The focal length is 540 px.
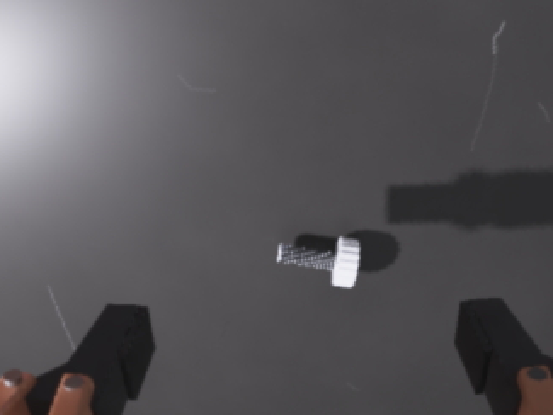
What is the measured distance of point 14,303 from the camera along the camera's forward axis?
0.246 m

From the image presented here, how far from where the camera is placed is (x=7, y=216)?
8.96 inches

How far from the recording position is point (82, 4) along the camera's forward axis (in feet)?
0.623

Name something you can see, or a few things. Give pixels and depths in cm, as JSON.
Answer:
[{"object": "bolt", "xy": [327, 259], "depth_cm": 21.2}]

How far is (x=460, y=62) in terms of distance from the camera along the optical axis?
19.0 centimetres

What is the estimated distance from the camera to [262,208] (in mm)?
218

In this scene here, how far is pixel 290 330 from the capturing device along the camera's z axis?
24.0 cm
